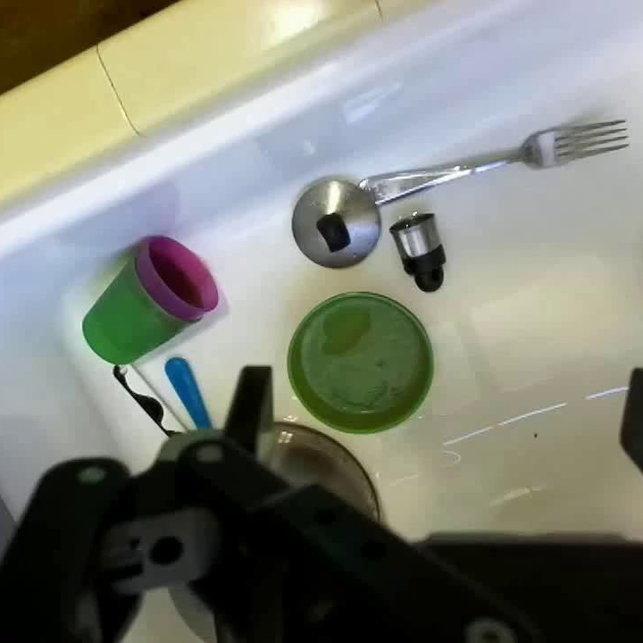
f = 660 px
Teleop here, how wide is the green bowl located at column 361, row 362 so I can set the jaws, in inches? 5in
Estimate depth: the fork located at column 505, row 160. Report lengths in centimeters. 53cm
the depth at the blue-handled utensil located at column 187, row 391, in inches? 24in
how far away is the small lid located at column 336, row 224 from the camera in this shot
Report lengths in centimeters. 54cm
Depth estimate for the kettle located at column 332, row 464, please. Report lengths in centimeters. 56cm
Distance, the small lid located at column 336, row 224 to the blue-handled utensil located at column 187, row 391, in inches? 8in
